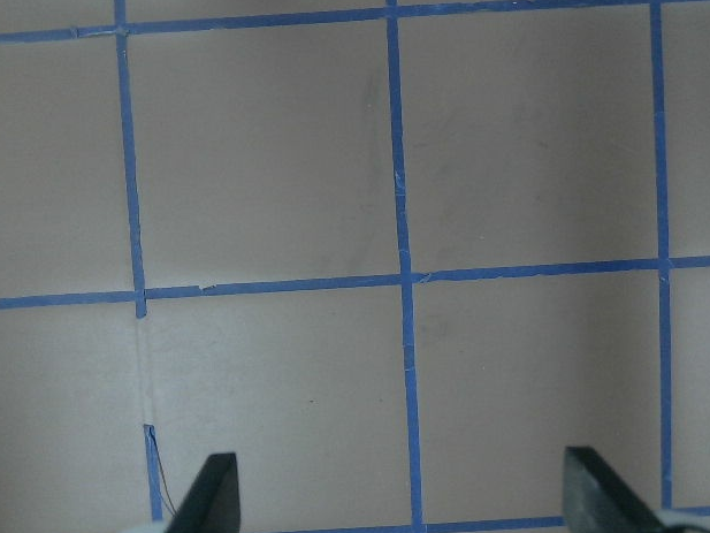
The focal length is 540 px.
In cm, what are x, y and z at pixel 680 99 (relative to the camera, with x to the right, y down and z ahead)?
(29.6, -15.2, 48.4)

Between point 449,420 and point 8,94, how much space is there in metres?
0.504

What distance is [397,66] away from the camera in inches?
19.00

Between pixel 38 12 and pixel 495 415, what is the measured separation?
0.557 m

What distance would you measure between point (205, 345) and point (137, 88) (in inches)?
9.54

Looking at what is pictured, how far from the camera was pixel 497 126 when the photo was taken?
1.593 feet

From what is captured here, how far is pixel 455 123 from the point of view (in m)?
0.486

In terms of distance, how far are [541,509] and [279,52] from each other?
19.33 inches

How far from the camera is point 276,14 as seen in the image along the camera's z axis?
48.0 cm

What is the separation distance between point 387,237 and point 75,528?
0.407 m

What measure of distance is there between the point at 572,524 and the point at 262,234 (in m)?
0.393

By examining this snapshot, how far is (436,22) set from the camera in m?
0.480

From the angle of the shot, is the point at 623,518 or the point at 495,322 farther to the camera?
the point at 495,322

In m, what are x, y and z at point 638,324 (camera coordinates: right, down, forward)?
(0.264, 0.054, 0.497)

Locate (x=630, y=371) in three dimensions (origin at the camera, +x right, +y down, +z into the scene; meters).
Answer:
(0.258, 0.098, 0.500)

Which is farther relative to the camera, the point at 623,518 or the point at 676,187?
the point at 676,187

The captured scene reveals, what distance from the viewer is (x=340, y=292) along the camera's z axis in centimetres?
49.6

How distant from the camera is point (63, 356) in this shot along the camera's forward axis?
1.640ft

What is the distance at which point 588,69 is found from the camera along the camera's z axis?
1.582ft

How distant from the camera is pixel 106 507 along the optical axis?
50.8 cm
